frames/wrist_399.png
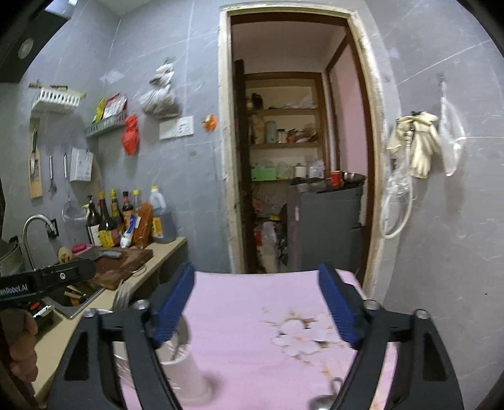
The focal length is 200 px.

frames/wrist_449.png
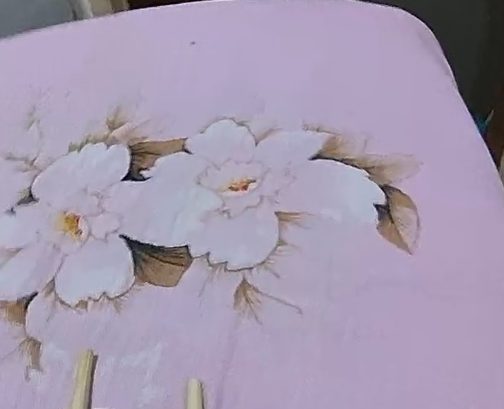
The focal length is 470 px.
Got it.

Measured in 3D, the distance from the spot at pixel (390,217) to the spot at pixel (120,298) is 101 mm.
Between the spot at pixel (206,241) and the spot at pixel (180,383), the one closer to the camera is the spot at pixel (180,383).
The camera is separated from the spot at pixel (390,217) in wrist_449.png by 171 mm.
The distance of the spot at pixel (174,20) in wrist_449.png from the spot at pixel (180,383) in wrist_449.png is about 274 mm.
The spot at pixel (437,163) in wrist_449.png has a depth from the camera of 194 mm.
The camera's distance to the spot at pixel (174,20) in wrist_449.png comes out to 324 mm.
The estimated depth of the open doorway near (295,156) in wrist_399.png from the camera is 2100 mm.
